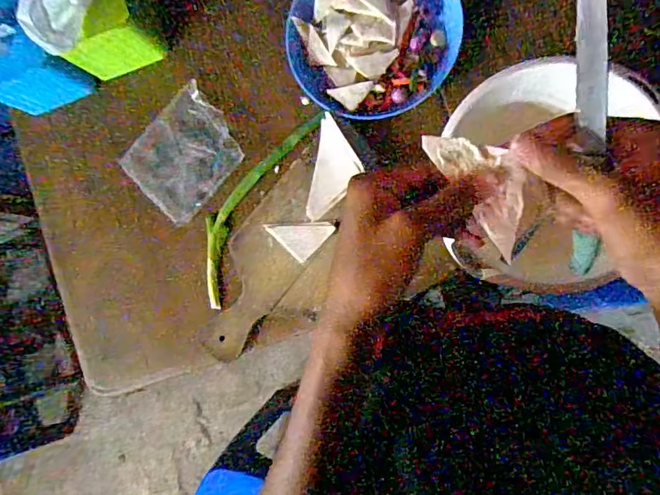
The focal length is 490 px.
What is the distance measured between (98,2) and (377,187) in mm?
565

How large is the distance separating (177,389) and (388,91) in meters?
1.12

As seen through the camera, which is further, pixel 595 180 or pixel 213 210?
pixel 213 210

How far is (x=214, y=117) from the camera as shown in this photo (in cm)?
70.1

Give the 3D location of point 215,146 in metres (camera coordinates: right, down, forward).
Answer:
(-0.156, -0.139, 0.696)

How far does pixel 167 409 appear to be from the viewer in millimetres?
1433

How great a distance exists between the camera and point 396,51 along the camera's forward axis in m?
0.63

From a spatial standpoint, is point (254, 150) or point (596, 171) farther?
point (254, 150)

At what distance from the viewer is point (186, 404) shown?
1428mm

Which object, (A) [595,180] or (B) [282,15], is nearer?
(A) [595,180]

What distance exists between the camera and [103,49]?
0.68 metres

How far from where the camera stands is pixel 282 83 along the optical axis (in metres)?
0.67

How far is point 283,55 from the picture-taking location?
2.185 feet

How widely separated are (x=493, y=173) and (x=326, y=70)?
1.380 ft

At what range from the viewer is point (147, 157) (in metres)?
0.71

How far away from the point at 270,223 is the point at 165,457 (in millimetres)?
1109

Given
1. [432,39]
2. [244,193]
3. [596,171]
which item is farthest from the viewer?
[244,193]

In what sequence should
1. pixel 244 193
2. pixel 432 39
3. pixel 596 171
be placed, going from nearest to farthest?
pixel 596 171 < pixel 432 39 < pixel 244 193

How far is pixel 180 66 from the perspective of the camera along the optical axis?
27.97 inches

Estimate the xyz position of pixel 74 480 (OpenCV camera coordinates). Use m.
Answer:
(-0.773, 0.712, 1.545)

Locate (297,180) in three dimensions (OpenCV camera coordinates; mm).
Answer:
(-42, -89, 661)

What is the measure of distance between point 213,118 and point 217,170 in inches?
2.94

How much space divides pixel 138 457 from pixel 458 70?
1.40 metres
